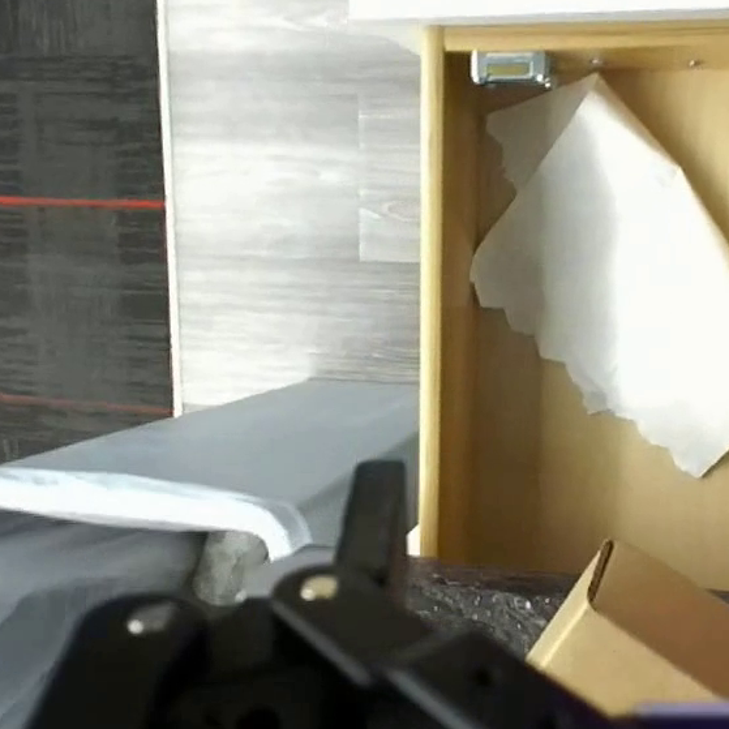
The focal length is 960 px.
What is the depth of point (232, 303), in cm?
148.3
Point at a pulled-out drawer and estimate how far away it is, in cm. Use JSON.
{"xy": [436, 296], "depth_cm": 54.0}
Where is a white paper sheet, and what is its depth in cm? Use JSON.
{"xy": [638, 282], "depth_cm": 57.1}
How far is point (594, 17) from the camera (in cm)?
47.3
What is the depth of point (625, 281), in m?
0.574
